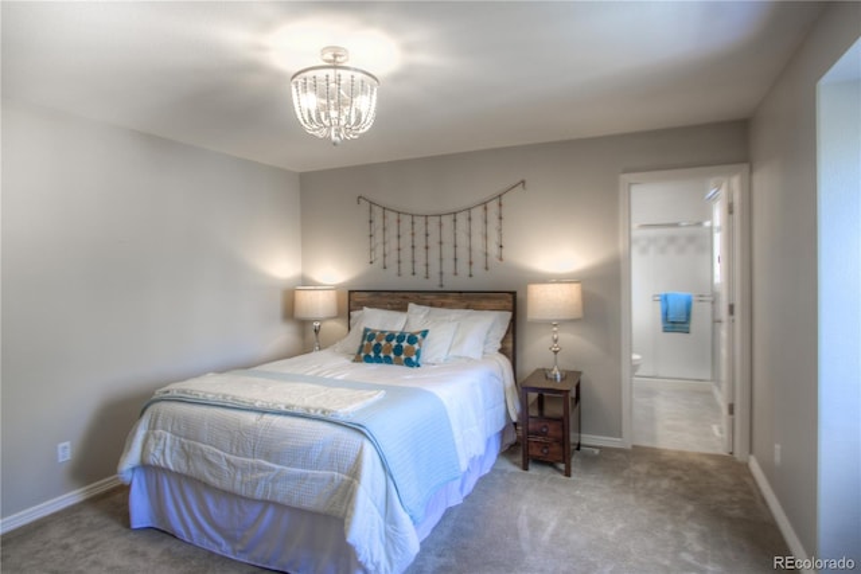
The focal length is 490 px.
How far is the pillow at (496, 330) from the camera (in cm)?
381.4
